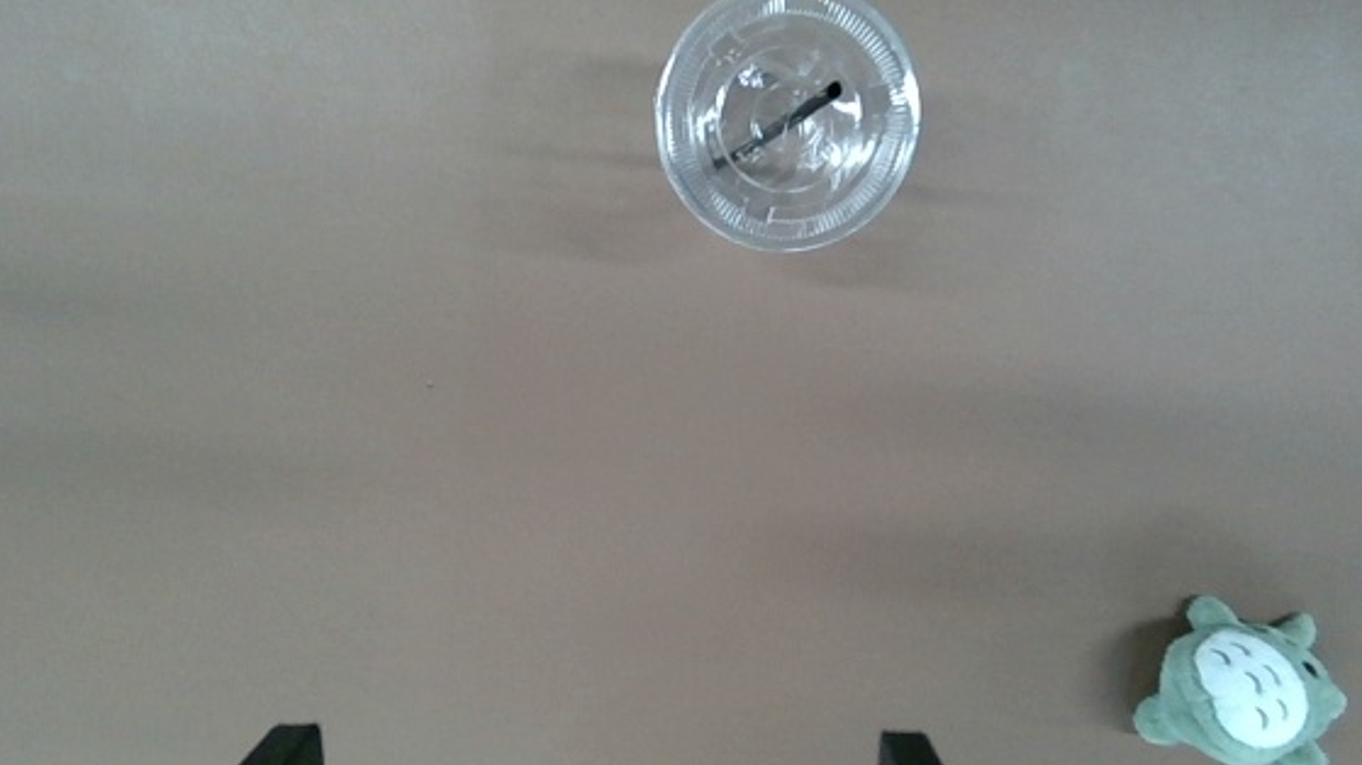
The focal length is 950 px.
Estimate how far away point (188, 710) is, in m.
0.58
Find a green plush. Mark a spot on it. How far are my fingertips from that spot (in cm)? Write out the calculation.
Where the fingertips would meet: at (611, 754), depth ≈ 16.4 cm
Green plush: at (1243, 698), depth ≈ 49.5 cm
Ahead = object depth - fingertip depth = 49.5 - 16.4 = 33.1 cm
Right of the fingertips ≈ 31.3 cm
Down from the fingertips ≈ 9.2 cm
Total distance = √(ahead² + right² + down²) = √(33.1² + 31.3² + 9.2²) = 46.5 cm
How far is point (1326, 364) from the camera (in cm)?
51.2
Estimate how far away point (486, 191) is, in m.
0.49
